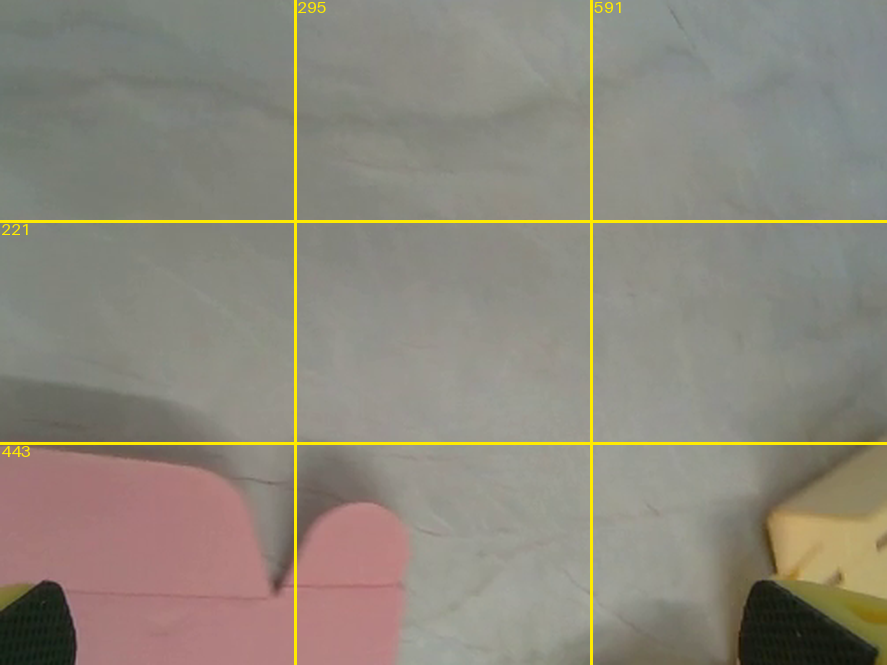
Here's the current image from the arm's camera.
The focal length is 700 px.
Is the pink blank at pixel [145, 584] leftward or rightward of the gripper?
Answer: left
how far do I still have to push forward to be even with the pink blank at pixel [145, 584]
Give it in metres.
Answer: 0.063 m
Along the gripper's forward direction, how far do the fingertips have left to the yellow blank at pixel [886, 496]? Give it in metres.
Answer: 0.144 m
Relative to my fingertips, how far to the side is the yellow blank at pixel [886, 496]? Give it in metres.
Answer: right: 0.186 m
